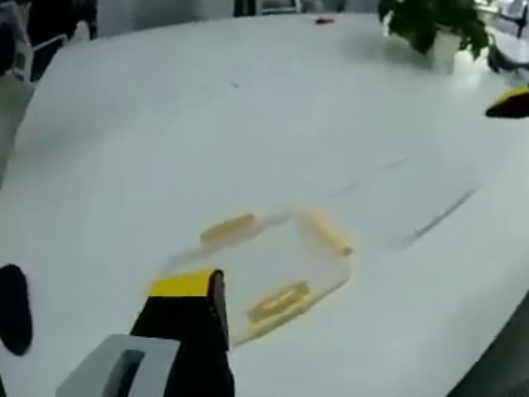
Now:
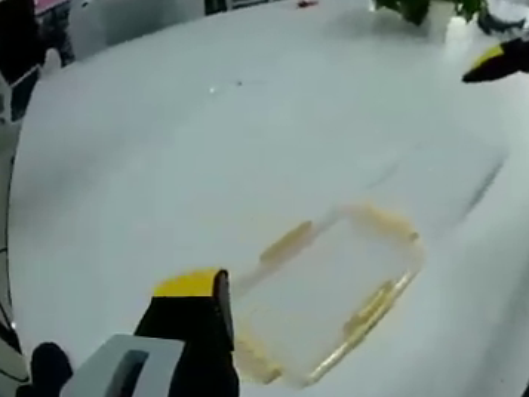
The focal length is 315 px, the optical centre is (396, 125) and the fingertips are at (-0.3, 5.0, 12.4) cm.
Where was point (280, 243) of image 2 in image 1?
[221, 227]
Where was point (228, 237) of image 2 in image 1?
[187, 217]
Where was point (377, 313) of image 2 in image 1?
[287, 311]
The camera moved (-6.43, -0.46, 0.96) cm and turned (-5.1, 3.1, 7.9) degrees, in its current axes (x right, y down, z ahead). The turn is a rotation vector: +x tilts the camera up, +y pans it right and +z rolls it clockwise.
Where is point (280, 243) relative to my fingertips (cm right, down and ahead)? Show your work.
Match in image 1: (221, 227)
Lens distortion: too large to triangulate
Depth by eye ≈ 24.3 cm
Right of the camera ≈ -9.8 cm
Down from the camera ≈ 10.1 cm
Offset = (right, down, depth) - fingertips = (-9.8, 10.1, 24.3) - (-0.3, 5.0, 12.4) = (-9.5, 5.1, 11.9) cm
Between the fingers? no
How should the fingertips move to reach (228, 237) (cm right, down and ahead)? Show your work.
Match in image 1: (187, 217)
Lens distortion: too large to triangulate
Depth by eye ≈ 26.8 cm
Right of the camera ≈ -16.7 cm
Down from the camera ≈ 11.2 cm
Offset = (right, down, depth) - fingertips = (-16.7, 11.2, 26.8) - (-0.3, 5.0, 12.4) = (-16.4, 6.2, 14.4) cm
Between the fingers? no
